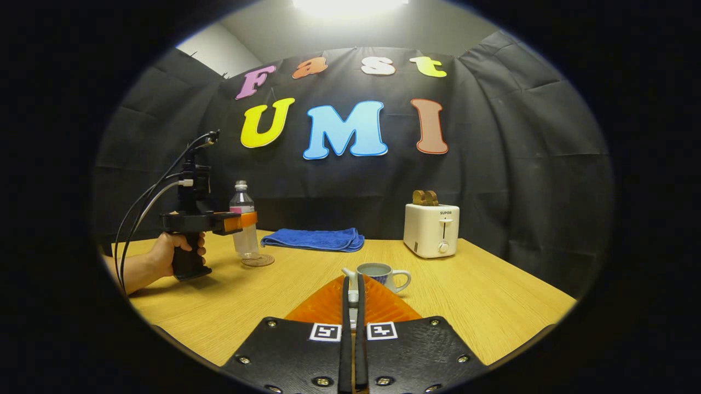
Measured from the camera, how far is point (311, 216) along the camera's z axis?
27.83 inches

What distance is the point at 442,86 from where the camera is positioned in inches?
24.70

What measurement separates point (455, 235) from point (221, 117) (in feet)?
4.239

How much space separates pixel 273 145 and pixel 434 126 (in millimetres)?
731

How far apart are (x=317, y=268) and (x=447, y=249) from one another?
0.344 m

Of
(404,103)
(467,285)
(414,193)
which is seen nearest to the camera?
(467,285)

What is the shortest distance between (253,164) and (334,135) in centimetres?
41.5

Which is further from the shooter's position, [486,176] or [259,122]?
[259,122]

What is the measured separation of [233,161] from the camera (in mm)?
719

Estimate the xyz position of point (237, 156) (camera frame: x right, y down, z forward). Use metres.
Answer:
(-0.568, -0.255, 0.720)

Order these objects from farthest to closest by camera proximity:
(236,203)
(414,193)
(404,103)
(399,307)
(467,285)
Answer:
(404,103)
(414,193)
(236,203)
(467,285)
(399,307)

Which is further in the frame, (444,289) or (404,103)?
(404,103)

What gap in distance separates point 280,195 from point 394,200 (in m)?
0.477

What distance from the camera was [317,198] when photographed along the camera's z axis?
697mm

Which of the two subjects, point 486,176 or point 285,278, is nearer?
point 285,278

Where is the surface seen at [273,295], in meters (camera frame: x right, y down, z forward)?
(-0.137, 0.188, 0.243)

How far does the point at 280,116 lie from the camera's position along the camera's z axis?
2.323 ft

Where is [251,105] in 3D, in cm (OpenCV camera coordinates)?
(-57.3, -62.1, 73.7)

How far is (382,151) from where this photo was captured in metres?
0.659

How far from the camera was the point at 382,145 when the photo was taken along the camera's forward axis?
2.162 feet

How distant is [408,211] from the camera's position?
0.574 meters

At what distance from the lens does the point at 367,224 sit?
2.223 feet

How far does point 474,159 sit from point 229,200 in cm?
115.3
